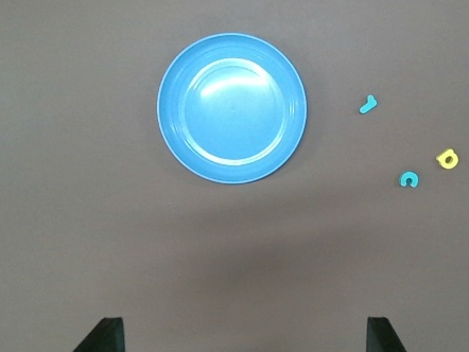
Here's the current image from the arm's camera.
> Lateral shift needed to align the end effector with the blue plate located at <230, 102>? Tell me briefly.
0.048 m left, approximately.
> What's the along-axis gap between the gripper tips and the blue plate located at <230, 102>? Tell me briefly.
Still 0.408 m.
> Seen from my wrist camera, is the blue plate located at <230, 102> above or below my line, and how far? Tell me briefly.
Approximately 0.121 m up.
